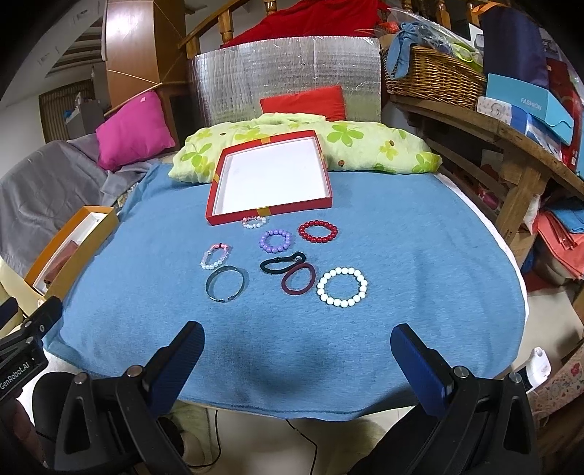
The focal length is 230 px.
Depth comparison between the spot at pixel <340, 271> and the spot at pixel <256, 446>: which is farther? Use a full sentence. Comparing how far the spot at pixel <340, 271> and the spot at pixel <256, 446> are from the camera, the farther is the spot at pixel <256, 446>.
Is distance camera to the red tray located at <270, 212> smaller than 1100 millimetres? True or false? True.
Tell me the distance from the viewpoint to the spot at pixel <187, 147>. Roughly is fine. Use a full sentence. As far as I can tell, the spot at pixel <187, 147> is 622 millimetres from the camera.
If I'm looking through this camera, how far away is the spot at pixel <414, 110>? Roughly is fine. Use a full sentence. Along the camera's viewing axis, the spot at pixel <414, 110> is 704 millimetres out.
